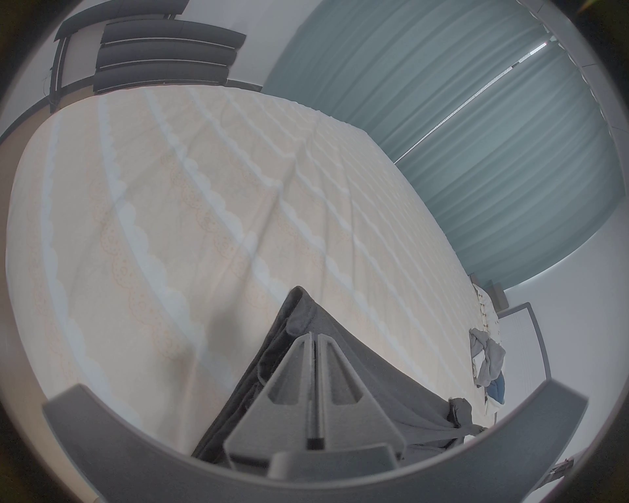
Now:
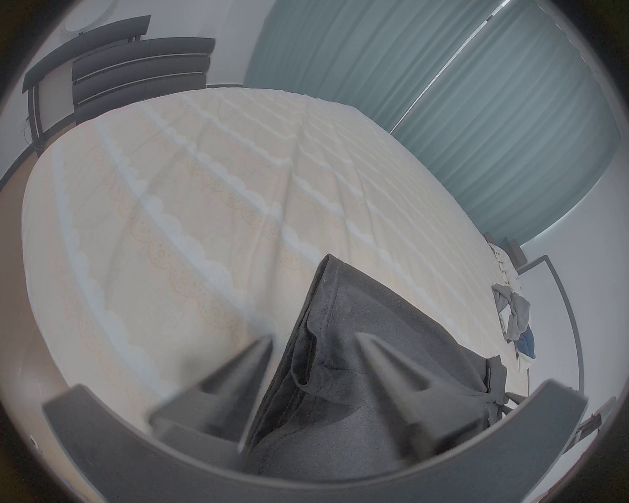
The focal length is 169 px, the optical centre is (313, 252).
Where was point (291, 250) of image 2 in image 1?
[258, 287]
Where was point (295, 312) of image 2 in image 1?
[250, 354]
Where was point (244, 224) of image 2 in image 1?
[214, 251]
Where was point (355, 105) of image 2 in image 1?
[367, 129]
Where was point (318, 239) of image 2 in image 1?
[291, 276]
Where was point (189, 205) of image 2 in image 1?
[161, 220]
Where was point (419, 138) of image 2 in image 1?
[423, 171]
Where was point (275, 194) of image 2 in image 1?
[255, 220]
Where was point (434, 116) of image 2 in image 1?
[441, 153]
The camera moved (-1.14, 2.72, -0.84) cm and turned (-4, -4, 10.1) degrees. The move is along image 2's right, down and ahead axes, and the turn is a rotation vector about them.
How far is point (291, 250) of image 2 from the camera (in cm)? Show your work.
In image 1: (258, 287)
Lens distortion: small
Corrected for the turn = (258, 287) rotated by (4, 4, -10.1) degrees = (277, 282)
Shift in y = 282 − 250 = 32 px
Pixels from centre = 282 − 252 = 30 px
Depth = (focal length × move down − pixels from centre × move ahead) / shift = (169 × 2.72 − 30 × (-0.84)) / 32 = (459.68 − (-25.2)) / 32 = 484.88 / 32 = 15.2 cm
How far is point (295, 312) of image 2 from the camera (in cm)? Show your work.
In image 1: (250, 354)
Lens distortion: too large to triangulate
Depth by eye ≈ 12.3 cm
